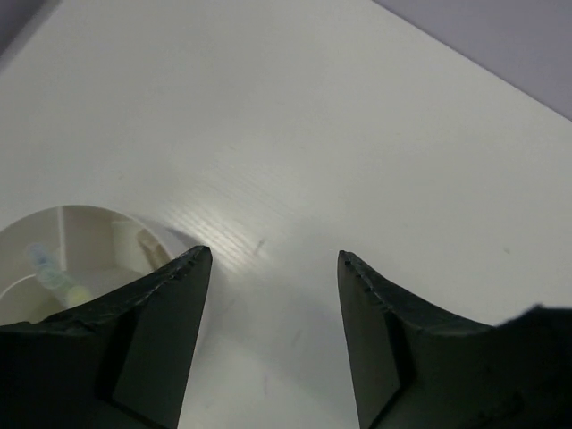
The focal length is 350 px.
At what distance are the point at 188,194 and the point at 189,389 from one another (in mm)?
169

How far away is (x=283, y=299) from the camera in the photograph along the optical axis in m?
0.309

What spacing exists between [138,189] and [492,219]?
12.86 inches

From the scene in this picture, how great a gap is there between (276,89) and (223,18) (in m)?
0.092

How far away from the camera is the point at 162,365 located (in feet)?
0.312

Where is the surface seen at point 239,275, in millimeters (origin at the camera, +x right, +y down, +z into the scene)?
(-41, 51, 311)

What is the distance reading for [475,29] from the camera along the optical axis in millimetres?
318

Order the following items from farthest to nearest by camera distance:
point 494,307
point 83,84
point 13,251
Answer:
1. point 83,84
2. point 494,307
3. point 13,251

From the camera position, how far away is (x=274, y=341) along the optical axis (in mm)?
304

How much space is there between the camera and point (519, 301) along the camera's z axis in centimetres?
31.3

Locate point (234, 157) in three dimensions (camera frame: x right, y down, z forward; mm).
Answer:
(-48, -56, 326)

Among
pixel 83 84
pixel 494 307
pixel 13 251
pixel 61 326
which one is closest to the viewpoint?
pixel 61 326

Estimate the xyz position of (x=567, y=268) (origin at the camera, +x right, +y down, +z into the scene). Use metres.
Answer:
(0.258, 0.047, 0.318)

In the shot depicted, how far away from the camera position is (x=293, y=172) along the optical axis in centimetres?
32.5

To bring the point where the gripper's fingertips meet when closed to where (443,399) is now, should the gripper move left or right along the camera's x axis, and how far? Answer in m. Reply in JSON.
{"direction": "right", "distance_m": 0.031}

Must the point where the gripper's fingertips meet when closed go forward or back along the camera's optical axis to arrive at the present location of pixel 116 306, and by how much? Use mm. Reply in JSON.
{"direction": "back", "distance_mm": 65}

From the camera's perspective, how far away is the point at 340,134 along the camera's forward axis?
331 mm

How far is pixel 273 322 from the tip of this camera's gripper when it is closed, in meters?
0.174

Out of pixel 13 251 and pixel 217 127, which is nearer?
pixel 13 251

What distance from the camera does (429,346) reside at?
5.2 cm

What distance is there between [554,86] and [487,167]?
0.095 m

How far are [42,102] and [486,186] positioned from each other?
42.7 cm

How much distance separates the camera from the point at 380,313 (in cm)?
8.1

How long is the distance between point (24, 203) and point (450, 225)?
389mm

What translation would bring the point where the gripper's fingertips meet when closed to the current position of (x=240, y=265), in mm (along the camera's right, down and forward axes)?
(-34, 26, 163)

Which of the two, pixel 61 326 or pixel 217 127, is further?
pixel 217 127
